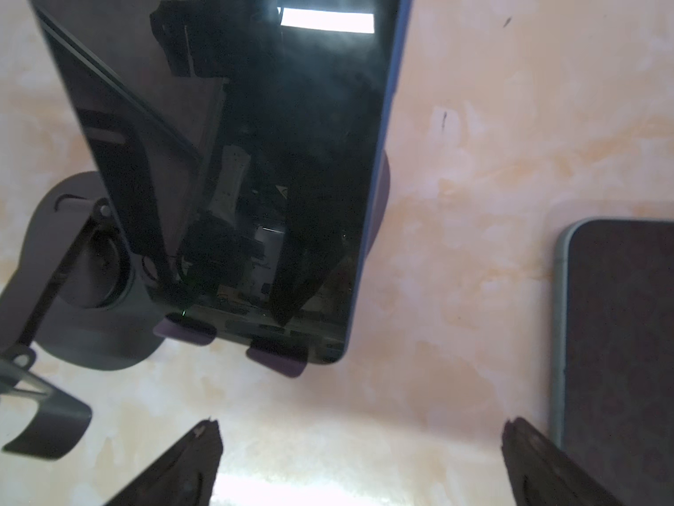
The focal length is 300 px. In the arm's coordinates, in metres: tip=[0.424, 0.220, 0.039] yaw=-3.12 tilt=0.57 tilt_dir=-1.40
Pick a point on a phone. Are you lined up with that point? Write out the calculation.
Phone: pixel (667, 371)
Spot straight below the gripper: (362, 404)
Error right in the image ≈ 0.109 m
Error up in the image ≈ 0.016 m
Image right, in the arm's axes = (cos(yaw), sin(yaw)) = (cos(-3.12), sin(-3.12)) = (-1.000, -0.022)
Image up, in the arm's axes = (-sin(yaw), cos(yaw)) = (0.022, -1.000)
Move = error right × image right + error up × image up = 0.109 × (-1.000, -0.022) + 0.016 × (0.022, -1.000) = (-0.109, -0.018) m
Target = tip + move = (0.424, 0.220) + (-0.109, -0.018) = (0.315, 0.202) m
Distance to move = √((-0.109)² + (-0.018)²) = 0.110 m
Lined up (within 0.02 m)? 0.110 ≥ 0.02, so no
